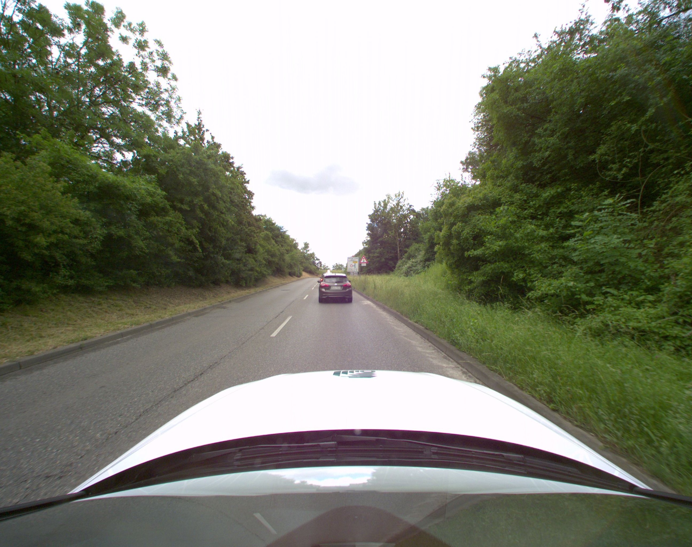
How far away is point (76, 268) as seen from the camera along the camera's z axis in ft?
26.2

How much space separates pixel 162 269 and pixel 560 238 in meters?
15.1

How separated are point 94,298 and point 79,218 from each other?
2.88 metres

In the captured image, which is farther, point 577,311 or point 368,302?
point 368,302

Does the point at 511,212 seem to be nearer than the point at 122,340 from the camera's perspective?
No

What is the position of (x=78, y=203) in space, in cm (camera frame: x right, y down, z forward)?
(-684, -171, 651)

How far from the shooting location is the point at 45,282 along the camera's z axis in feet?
23.0

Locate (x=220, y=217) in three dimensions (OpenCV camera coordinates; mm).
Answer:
(-6732, -2805, 13365)

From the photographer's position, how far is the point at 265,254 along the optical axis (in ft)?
87.9

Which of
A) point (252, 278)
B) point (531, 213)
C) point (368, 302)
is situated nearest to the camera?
point (531, 213)

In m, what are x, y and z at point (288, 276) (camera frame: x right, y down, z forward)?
(-12.17, 0.89, 50.74)

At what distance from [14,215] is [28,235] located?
0.69 meters

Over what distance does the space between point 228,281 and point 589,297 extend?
20.1m

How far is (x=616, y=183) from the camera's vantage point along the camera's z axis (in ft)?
22.6

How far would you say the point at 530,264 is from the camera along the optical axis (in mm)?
6559

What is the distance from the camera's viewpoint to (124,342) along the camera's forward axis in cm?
588

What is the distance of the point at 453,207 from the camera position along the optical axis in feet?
27.0

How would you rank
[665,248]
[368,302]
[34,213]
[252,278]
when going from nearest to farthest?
[665,248] → [34,213] → [368,302] → [252,278]

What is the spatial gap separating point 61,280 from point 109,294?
6.47 ft

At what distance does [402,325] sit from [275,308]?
20.3ft

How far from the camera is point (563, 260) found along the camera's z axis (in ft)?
21.6

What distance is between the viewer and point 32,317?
6.36 metres

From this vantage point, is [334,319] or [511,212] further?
[334,319]
